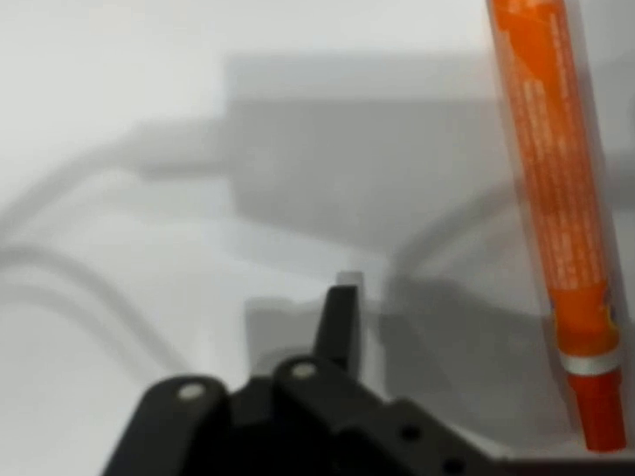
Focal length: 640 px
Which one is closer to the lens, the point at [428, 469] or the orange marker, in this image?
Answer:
Measured from the camera, the closer of the point at [428, 469] and the orange marker is the point at [428, 469].
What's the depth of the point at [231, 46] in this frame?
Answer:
The depth of the point at [231, 46] is 16.6 cm.
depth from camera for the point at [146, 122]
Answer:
In this image, the depth of the point at [146, 122] is roughly 17.6 cm.
